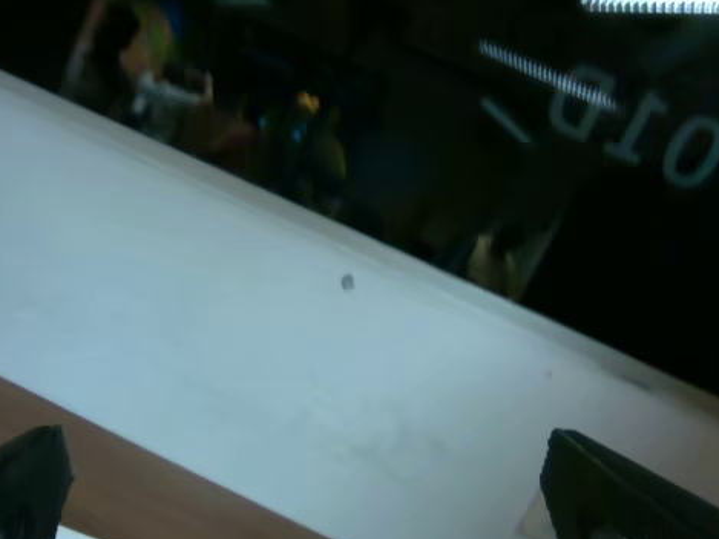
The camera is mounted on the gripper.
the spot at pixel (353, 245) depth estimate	631 millimetres
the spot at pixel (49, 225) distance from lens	616 millimetres
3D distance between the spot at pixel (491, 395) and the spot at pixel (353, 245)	260 millimetres
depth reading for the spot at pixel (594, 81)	615 millimetres
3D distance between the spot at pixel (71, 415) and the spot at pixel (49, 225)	259 millimetres
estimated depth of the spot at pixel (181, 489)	609 millimetres
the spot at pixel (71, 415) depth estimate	633 millimetres
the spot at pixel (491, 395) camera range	655 millimetres
